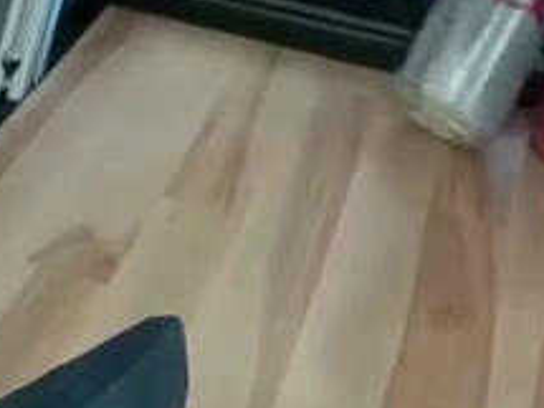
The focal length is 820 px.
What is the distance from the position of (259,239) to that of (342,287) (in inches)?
1.96

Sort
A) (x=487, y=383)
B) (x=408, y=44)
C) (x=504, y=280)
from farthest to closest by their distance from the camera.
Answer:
(x=408, y=44)
(x=504, y=280)
(x=487, y=383)

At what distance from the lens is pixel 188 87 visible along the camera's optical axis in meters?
0.495

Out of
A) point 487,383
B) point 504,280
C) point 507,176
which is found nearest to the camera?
point 487,383

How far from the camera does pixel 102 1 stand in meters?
0.547

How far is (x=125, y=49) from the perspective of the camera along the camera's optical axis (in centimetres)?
51.8

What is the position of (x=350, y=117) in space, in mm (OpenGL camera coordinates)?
(47, 51, -485)

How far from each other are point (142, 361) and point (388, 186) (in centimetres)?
36.1

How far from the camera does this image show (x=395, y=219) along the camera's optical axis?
425 mm

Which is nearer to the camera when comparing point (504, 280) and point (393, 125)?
point (504, 280)

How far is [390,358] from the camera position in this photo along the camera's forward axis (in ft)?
1.188

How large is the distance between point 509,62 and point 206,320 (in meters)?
0.207

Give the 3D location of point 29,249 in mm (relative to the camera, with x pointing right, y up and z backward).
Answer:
(-110, -21, -398)

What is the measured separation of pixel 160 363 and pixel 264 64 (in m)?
0.432

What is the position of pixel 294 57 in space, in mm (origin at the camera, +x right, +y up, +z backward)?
(16, 93, -527)

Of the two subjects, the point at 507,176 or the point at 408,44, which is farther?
the point at 408,44

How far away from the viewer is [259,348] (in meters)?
0.364

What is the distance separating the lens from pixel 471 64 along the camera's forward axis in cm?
42.9

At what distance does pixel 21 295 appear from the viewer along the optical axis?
0.378 meters

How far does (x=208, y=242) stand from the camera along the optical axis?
1.338 feet

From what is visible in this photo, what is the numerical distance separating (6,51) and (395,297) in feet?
0.842

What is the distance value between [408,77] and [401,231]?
9.3 centimetres

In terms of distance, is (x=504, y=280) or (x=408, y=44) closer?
(x=504, y=280)
